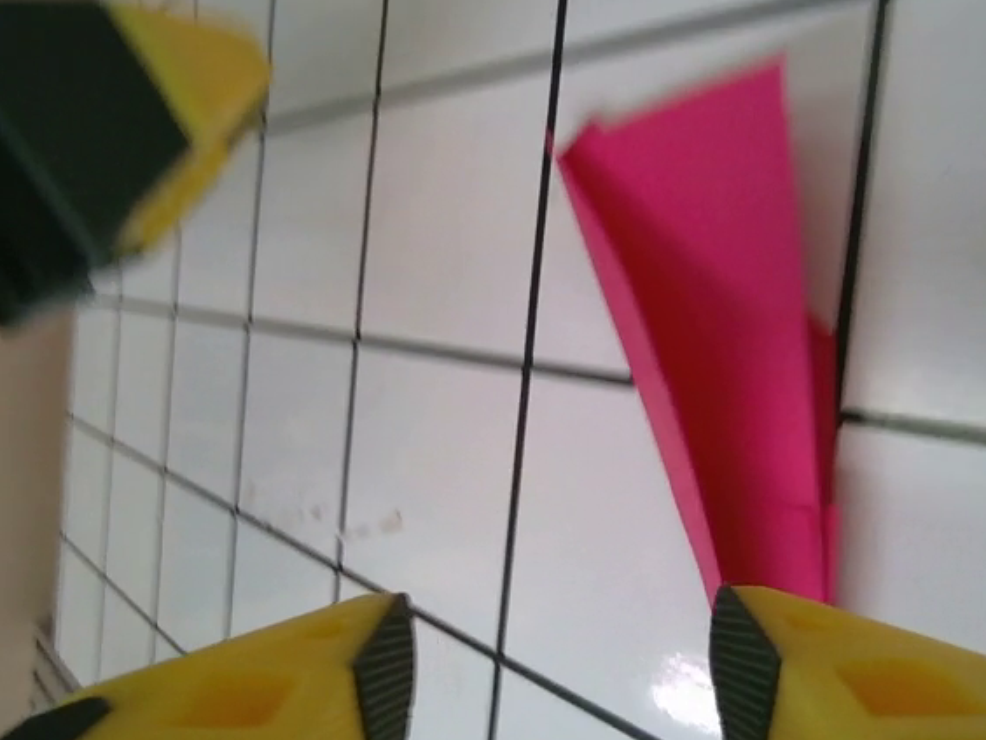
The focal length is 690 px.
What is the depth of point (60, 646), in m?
0.574
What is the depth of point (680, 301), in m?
0.187
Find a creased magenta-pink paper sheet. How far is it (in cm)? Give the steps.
Pixel: (682, 196)
Opposite edges: (630, 363), (819, 328)
Size in pixels = √((819 − 630)² + (363 − 328)²) = 192 px
Real size ≈ 5.3 cm
Distance from the camera = focal length × real size ÷ size in pixels = 690 × 5.3 ÷ 192 = 19.0 cm
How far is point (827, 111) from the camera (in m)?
0.166
